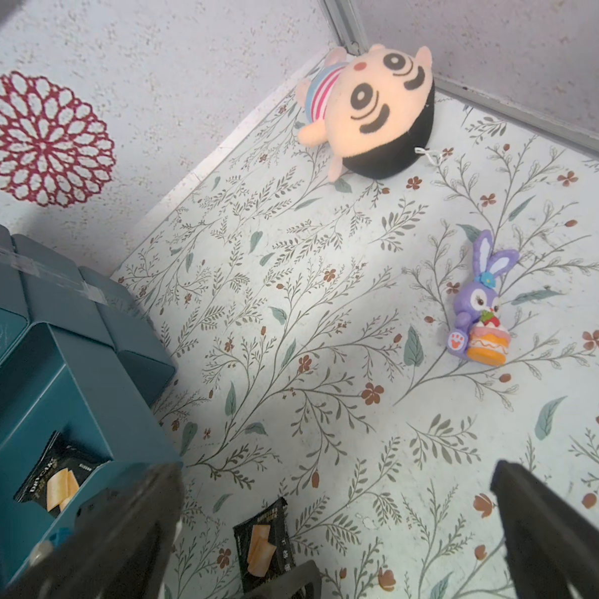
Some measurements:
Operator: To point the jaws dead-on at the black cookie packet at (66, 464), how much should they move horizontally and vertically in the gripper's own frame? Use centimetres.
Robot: Left 22.9cm / down 15.8cm
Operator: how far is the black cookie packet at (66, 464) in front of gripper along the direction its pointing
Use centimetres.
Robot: 12.7cm
